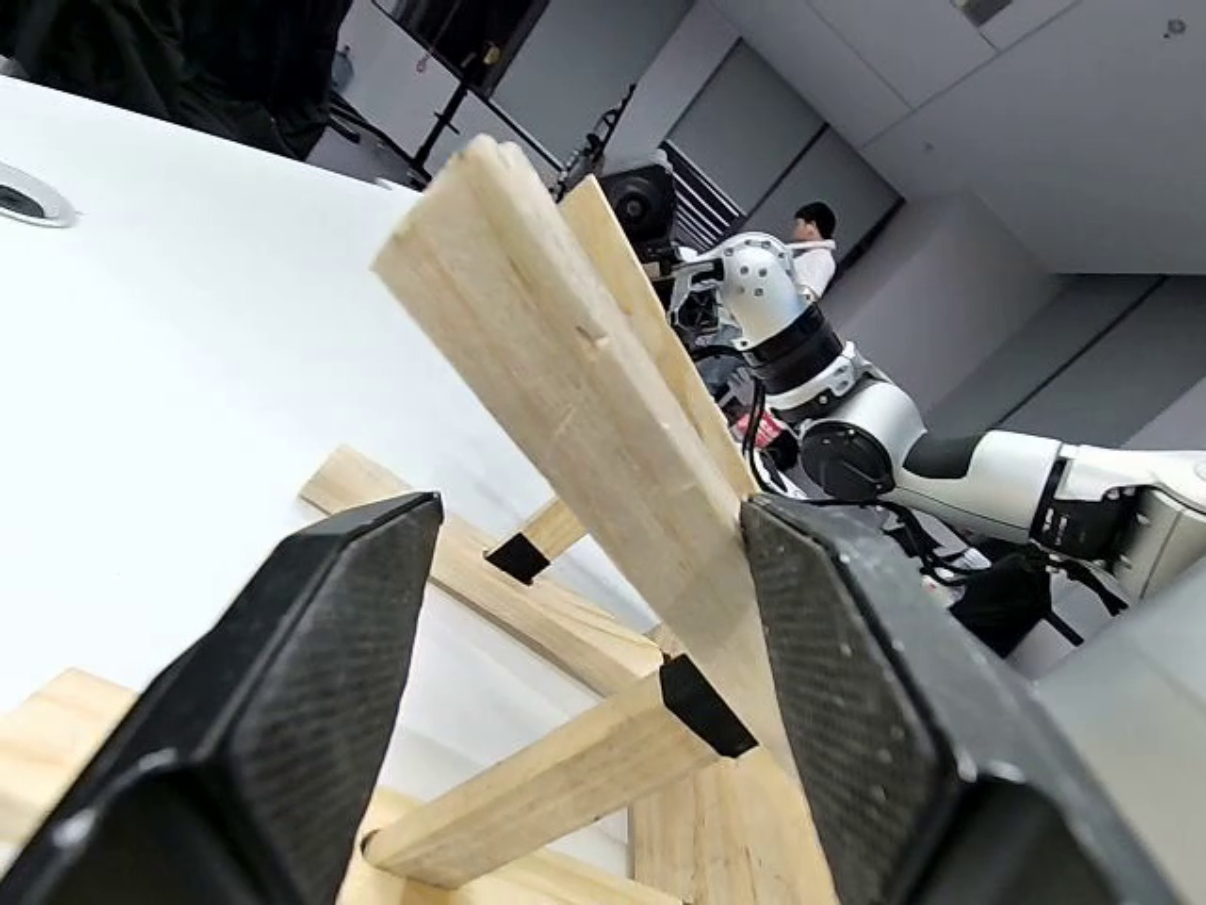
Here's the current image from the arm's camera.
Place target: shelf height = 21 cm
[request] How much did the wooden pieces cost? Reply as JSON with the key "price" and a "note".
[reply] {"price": null, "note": "The price can't be told from the photo."}
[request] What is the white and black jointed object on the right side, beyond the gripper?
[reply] It is a robot arm.
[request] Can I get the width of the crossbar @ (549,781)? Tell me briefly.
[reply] About 2.5 cm.
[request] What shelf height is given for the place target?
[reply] The shelf height given is 21 cm.
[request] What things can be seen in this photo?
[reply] In view are black gripper fingers, several pieces of wood, a white table, a white and black robot arm, dark cloth and a person in the background.
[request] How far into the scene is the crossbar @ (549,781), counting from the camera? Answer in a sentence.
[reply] The crossbar @ (549,781) sits about 13.7 cm away.
